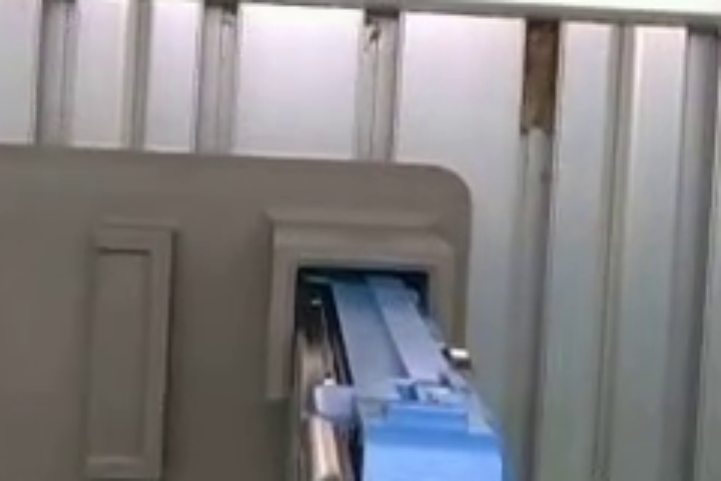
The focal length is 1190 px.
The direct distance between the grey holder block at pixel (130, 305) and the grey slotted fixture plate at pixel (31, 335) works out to 2.7 centimetres.
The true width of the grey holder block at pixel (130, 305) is 1.9 centimetres.
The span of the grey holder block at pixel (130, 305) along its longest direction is 5.9 centimetres.
